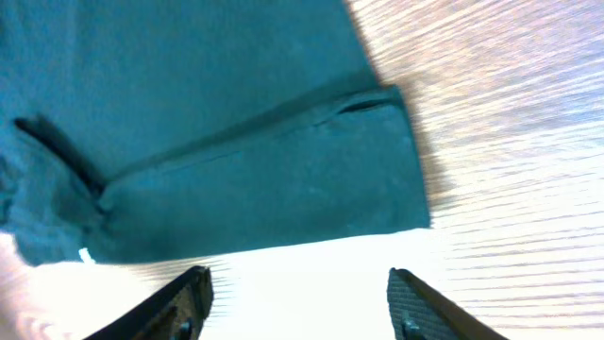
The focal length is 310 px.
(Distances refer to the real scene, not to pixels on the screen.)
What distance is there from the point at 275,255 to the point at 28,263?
452 millimetres

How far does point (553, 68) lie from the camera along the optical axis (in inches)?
5.70

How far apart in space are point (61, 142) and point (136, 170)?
4.79 inches

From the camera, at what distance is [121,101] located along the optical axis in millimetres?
282

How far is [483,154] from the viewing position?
171 millimetres

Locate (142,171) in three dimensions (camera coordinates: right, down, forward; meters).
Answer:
(-0.156, 0.002, 0.305)

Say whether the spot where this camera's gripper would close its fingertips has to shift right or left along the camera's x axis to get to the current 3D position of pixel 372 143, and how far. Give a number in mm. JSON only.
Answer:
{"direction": "right", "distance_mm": 46}

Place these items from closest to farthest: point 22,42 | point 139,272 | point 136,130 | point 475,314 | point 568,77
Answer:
point 568,77
point 475,314
point 136,130
point 22,42
point 139,272

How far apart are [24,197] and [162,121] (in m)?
0.296

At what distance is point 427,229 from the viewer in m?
0.200

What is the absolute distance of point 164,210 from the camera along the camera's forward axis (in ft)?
1.021

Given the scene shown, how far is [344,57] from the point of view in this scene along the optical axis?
0.601 ft

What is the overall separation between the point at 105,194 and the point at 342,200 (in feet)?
0.931

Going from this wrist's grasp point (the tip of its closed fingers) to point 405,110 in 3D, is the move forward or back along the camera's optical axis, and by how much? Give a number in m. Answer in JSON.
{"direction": "forward", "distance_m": 0.084}

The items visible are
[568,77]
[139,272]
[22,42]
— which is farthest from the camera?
[139,272]

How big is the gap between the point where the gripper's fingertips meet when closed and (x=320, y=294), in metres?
0.184

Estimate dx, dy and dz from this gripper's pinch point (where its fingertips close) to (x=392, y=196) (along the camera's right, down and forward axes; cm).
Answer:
(6.1, -1.7, 10.6)

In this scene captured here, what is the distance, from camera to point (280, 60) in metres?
0.202

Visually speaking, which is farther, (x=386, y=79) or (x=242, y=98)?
(x=242, y=98)

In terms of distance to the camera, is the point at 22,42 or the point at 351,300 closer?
the point at 351,300

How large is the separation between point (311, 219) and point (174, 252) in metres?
0.182

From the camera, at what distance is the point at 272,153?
229 mm

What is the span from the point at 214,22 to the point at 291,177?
12.2 cm

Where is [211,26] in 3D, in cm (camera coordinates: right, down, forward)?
(-6.1, -10.0, 21.4)

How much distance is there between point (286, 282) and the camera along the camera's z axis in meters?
0.275

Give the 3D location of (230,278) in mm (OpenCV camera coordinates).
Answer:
(-69, 110, 307)
